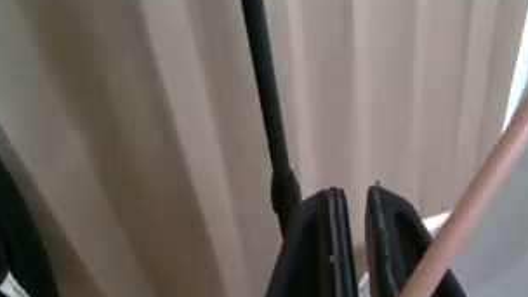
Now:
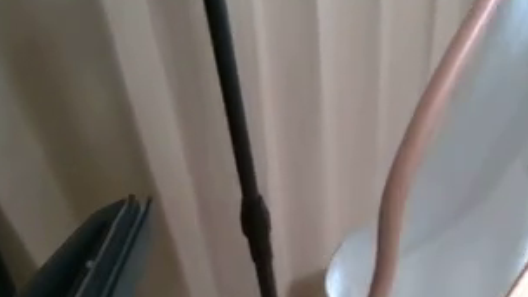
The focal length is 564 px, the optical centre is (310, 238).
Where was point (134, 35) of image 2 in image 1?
[165, 6]
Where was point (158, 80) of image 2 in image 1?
[190, 53]
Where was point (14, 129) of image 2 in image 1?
[46, 102]
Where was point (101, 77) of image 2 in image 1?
[132, 49]
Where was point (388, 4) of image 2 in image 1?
out of view
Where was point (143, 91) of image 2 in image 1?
[174, 63]
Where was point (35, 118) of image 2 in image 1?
[67, 91]
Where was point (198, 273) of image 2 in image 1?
[228, 249]
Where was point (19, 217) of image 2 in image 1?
[52, 191]
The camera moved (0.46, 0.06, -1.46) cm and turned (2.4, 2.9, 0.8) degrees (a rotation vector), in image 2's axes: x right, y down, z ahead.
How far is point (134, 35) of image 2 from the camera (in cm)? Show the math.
In image 1: (165, 6)
Lens distortion: small
Corrected for the turn = (165, 6) rotated by (-2.4, -2.9, -0.8) degrees = (134, 32)
Shift in y = 32 - 35 = -3 px, too small to triangulate
Depth ~ 70.1 cm
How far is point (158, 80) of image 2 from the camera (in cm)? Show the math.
In image 1: (190, 53)
Lens distortion: small
Corrected for the turn = (190, 53) rotated by (-2.4, -2.9, -0.8) degrees = (159, 79)
Shift in x = 159 - 158 = 1 px, too small to triangulate
Depth ~ 76.4 cm
